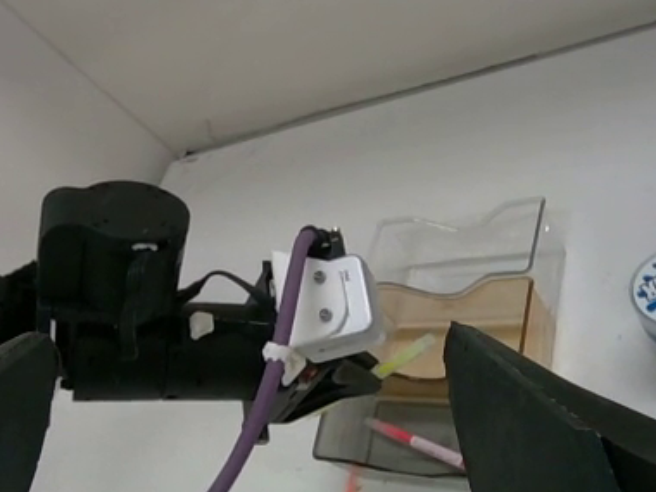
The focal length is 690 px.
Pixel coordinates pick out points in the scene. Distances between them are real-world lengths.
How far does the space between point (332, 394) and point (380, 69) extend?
1.816 feet

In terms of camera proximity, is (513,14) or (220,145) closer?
(513,14)

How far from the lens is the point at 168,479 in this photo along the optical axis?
70.4cm

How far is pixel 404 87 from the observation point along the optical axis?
90.3 cm

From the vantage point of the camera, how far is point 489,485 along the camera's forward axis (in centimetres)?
12.2

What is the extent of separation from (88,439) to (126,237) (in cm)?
60.0

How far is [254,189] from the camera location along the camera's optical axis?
3.083ft

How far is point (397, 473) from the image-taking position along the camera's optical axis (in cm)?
54.8

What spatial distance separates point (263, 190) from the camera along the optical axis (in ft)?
3.036

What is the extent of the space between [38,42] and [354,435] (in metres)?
0.786

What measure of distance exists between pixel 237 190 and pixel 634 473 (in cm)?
90.9

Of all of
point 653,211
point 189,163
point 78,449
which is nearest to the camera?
point 653,211

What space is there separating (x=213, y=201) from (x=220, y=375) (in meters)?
0.639

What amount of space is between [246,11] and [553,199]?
1.511 ft

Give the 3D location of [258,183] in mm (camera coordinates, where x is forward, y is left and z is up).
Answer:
(943, 98, 86)

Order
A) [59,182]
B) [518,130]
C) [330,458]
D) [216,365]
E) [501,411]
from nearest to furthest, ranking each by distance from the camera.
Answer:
[501,411] < [216,365] < [330,458] < [518,130] < [59,182]

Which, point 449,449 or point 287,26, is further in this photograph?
point 287,26

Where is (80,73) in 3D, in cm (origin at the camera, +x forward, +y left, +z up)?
(105.7, 39.4, 27.4)

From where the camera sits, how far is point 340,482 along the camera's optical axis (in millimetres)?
586

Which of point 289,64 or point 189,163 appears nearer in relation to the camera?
point 289,64

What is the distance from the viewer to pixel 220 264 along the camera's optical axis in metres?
0.881

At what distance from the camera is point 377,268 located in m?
0.718

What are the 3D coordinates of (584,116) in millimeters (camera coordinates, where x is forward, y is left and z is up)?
(683, -247, 125)
